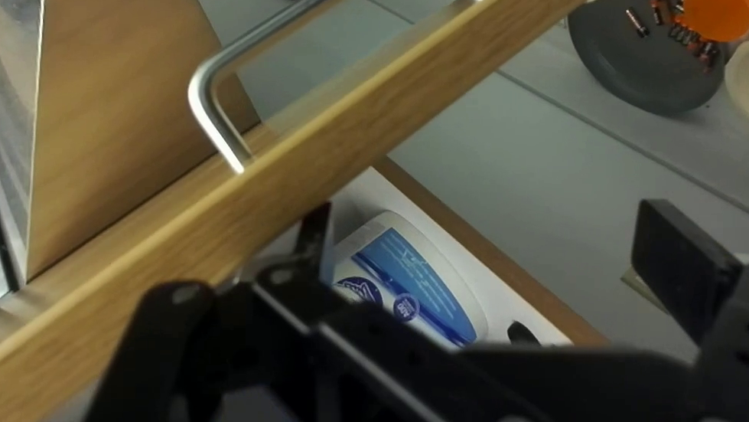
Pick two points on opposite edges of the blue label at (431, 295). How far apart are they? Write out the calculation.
True size ~ 12.5 cm
Endpoints: (370, 242), (475, 334)
Apparent size = sqrt((475 - 370)**2 + (334 - 242)**2) = 140 px
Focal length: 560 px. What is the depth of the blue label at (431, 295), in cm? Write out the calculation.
Distance from the camera = focal length * true size / apparent size = 560 * 12.5 / 140 = 50.0 cm
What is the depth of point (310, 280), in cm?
11.4
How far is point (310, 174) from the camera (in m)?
0.153
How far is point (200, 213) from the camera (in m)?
0.141
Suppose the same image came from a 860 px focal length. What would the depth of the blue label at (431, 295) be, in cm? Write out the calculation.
Distance from the camera = focal length * true size / apparent size = 860 * 12.5 / 140 = 76.8 cm
